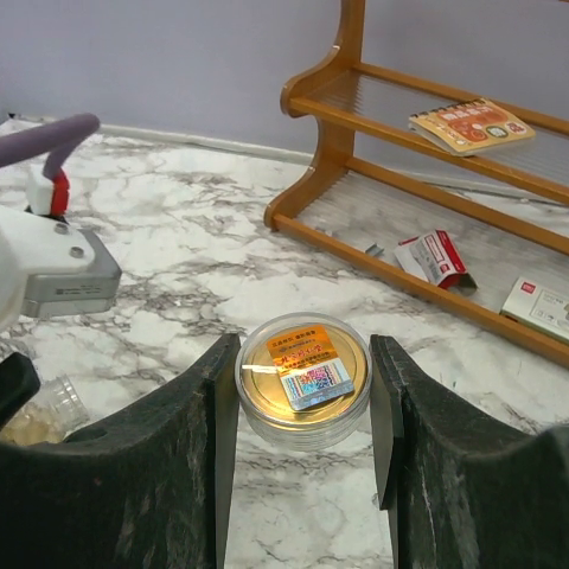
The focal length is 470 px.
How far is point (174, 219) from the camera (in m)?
0.60
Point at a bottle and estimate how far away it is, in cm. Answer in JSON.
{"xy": [55, 411], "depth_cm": 39.5}
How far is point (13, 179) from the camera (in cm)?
65.4
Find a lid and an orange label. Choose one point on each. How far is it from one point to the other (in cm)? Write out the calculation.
Lid: at (264, 400), depth ≈ 12.7 cm
Orange label: at (301, 349), depth ≈ 13.7 cm
Gap across the image ≈ 1.6 cm
Depth gap = 13.7 − 12.7 = 1.0 cm
Distance = √(gap across the image² + depth gap²) = √(1.6² + 1.0²) = 1.9 cm
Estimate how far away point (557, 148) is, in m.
0.46
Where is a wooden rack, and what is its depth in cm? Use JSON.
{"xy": [325, 91], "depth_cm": 52.9}
